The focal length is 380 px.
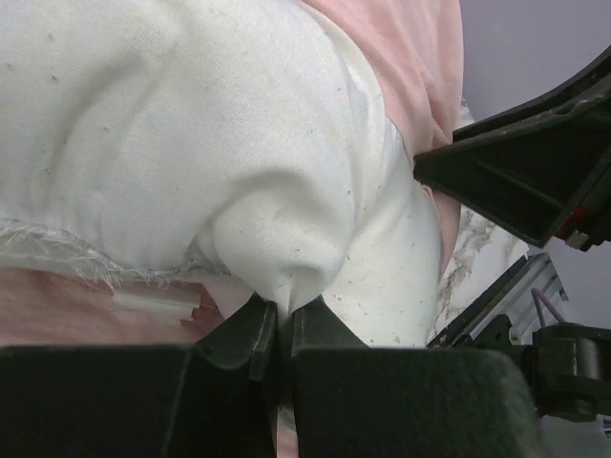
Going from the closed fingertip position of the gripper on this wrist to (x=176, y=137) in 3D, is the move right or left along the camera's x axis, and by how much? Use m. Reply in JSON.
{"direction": "left", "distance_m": 0.030}

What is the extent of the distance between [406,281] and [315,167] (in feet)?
0.260

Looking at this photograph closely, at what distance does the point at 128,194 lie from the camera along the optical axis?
11.1 cm

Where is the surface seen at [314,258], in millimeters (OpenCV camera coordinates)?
(2, 7, 108)

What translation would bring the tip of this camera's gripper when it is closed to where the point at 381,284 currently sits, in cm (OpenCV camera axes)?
(3.6, 0.2, 0.4)

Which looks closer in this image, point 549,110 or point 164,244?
point 164,244

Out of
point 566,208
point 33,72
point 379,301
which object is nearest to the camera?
point 33,72

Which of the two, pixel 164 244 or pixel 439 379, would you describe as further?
pixel 164 244

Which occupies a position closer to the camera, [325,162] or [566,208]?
[325,162]

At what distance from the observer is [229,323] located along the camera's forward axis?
9.2 centimetres

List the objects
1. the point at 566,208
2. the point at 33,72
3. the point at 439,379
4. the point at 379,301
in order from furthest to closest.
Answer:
the point at 566,208 > the point at 379,301 > the point at 33,72 > the point at 439,379

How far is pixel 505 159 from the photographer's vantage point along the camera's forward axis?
184 millimetres

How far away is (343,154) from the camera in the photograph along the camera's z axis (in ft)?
0.392

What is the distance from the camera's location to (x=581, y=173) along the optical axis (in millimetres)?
168

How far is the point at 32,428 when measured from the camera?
0.030m

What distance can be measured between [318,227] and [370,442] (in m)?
0.085

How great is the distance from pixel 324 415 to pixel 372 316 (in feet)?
0.395

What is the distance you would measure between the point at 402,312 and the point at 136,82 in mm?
128

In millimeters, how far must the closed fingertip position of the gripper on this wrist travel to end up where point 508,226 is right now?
123

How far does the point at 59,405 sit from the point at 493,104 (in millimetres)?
734

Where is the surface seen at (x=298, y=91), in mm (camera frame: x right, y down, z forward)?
(-3, -42, 109)

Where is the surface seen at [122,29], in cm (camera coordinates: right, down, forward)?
(-4.8, -5.3, 9.5)

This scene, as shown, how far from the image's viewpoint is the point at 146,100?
4.02 inches

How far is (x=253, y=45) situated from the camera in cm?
10.3

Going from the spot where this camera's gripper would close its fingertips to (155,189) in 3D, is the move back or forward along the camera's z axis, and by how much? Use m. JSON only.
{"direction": "back", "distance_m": 0.040}

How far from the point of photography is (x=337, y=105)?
119 millimetres
